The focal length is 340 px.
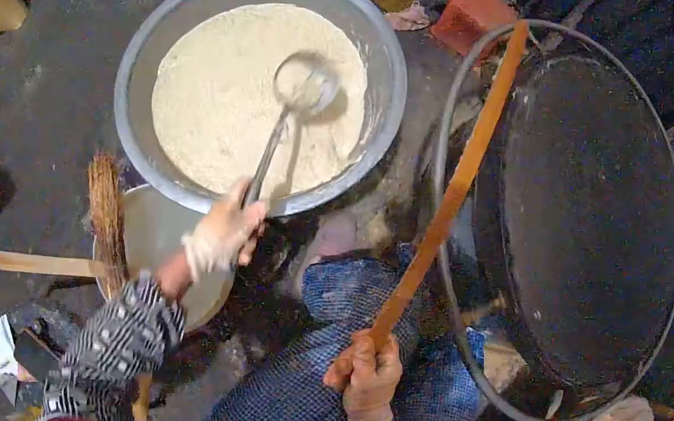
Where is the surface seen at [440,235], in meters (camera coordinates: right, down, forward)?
(0.109, 0.026, 0.351)

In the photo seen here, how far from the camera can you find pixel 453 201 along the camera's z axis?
1.133 feet

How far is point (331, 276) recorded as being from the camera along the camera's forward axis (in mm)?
599

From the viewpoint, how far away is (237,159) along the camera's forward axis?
0.633m

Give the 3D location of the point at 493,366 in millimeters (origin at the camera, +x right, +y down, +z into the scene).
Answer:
(505, 490, 929)

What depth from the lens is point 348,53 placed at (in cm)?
69.5

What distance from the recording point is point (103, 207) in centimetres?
46.7

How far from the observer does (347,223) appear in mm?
924

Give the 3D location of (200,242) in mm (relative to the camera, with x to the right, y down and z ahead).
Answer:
(-154, 36, 366)

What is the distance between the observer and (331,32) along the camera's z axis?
0.693m

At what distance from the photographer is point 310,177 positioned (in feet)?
2.092

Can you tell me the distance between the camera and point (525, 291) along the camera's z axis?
426mm
